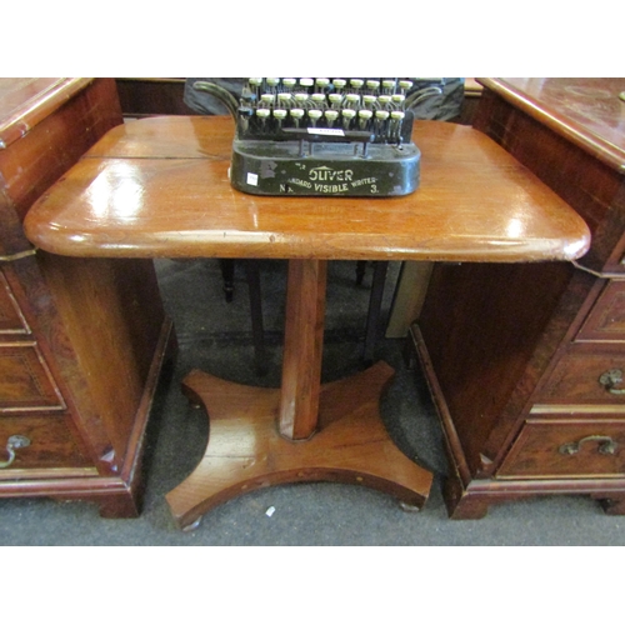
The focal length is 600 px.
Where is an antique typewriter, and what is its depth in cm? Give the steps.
Position in the image: (324, 135)
Opposite edges: (194, 88), (411, 140)
Size in the image = √((411 - 194)² + (140 - 88)²) = 223 px
True size ≈ 32.4 cm
Depth = focal length × true size / size in the image = 600 × 32.4 / 223 = 87.2 cm
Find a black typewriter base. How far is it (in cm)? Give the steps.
Position in the image: (325, 169)
Opposite edges: (230, 169), (418, 171)
Size in the image = √((418 - 230)² + (171 - 169)²) = 188 px
True size ≈ 26.6 cm
Depth = focal length × true size / size in the image = 600 × 26.6 / 188 = 84.9 cm
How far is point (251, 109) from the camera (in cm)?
86.4
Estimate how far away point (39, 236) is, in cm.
76.9
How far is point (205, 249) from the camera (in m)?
0.77
